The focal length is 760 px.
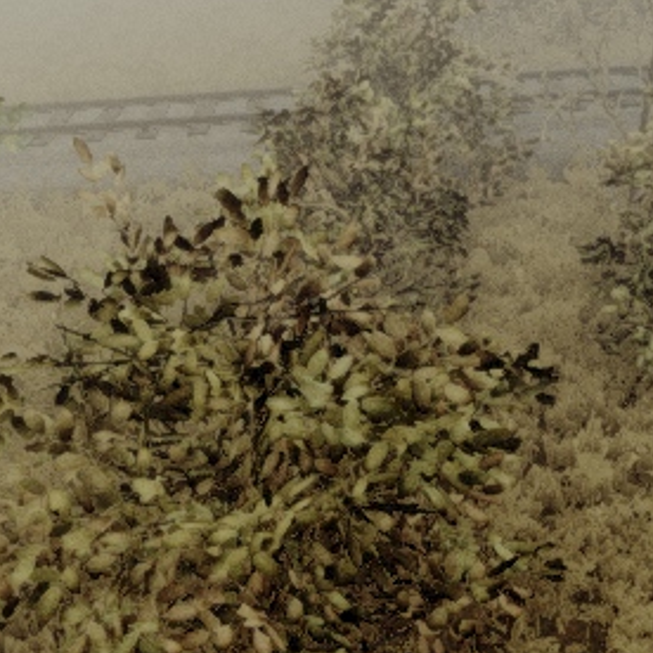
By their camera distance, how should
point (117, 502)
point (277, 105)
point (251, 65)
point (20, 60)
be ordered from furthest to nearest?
point (20, 60), point (251, 65), point (277, 105), point (117, 502)

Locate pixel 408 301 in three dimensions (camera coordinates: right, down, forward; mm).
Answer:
(961, -275, 8821)

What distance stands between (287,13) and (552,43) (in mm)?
9428

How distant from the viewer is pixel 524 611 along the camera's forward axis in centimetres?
582

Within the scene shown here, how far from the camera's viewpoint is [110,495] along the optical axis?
3910 mm

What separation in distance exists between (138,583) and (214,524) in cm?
41

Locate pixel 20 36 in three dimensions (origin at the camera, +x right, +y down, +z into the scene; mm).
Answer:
(-9701, -9155, 24798)

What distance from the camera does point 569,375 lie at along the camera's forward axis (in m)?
8.24

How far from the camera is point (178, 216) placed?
1249 cm

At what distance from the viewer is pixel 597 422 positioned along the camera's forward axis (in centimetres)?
754

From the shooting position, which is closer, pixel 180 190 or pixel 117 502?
pixel 117 502

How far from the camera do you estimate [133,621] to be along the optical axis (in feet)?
11.2

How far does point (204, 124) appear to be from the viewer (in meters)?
14.7

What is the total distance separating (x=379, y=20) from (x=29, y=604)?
9.39 m

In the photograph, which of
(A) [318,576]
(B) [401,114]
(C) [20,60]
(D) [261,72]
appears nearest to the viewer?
(A) [318,576]

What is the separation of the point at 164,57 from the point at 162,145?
7158mm

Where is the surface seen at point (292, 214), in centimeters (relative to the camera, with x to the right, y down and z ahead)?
(-17, -55, 377)

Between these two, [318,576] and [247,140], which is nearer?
[318,576]

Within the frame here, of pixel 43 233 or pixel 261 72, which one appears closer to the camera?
pixel 43 233

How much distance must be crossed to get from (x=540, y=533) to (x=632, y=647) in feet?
4.73

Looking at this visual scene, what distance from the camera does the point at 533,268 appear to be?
1004cm

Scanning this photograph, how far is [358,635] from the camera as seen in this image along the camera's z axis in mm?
5589

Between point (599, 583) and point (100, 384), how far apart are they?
4461 millimetres
